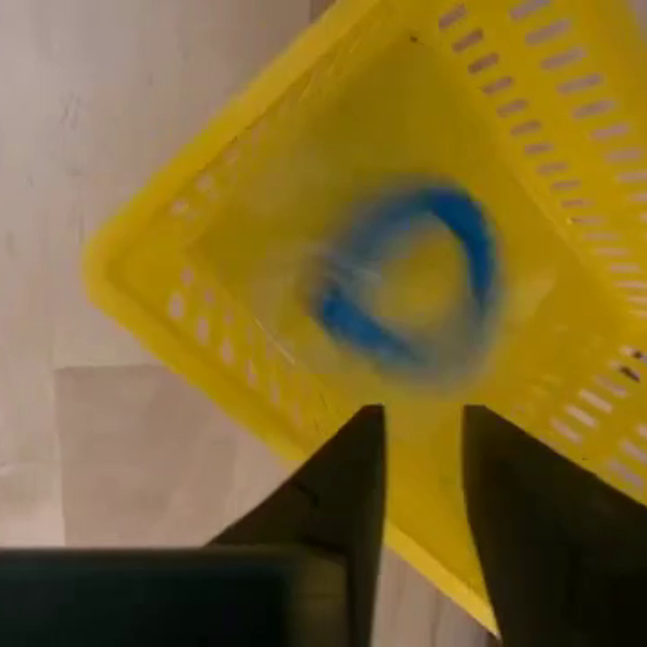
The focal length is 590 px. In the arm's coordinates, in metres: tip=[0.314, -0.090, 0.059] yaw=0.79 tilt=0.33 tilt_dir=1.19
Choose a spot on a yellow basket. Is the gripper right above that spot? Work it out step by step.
Yellow basket: at (595, 270)
Spot straight below the gripper: (342, 338)
Error right in the image ≈ 0.084 m
Error up in the image ≈ 0.017 m
Image right, in the arm's axes = (cos(yaw), sin(yaw)) = (cos(0.79), sin(0.79)) = (0.704, 0.710)
Image up, in the arm's axes = (-sin(yaw), cos(yaw)) = (-0.710, 0.704)
Move = error right × image right + error up × image up = 0.084 × (0.704, 0.710) + 0.017 × (-0.710, 0.704) = (0.047, 0.072) m
Target = tip + move = (0.314, -0.090) + (0.047, 0.072) = (0.361, -0.018) m
Length of the move = √(0.047² + 0.072²) = 0.086 m
Lined up (within 0.02 m)? 0.086 ≥ 0.02, so no
